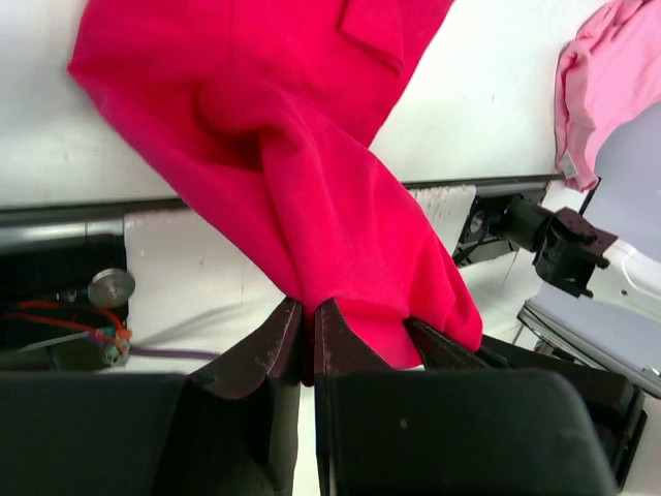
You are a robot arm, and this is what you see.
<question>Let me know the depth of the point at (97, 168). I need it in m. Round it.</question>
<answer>0.24 meters.</answer>
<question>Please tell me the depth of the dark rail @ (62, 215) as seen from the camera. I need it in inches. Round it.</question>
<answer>9 inches.</answer>
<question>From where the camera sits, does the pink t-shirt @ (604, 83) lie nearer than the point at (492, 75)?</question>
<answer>No.</answer>
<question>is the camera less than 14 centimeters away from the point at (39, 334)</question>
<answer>No.</answer>
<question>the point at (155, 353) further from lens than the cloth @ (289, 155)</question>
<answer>Yes.</answer>
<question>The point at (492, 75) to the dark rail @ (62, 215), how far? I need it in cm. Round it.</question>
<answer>41 centimeters.</answer>
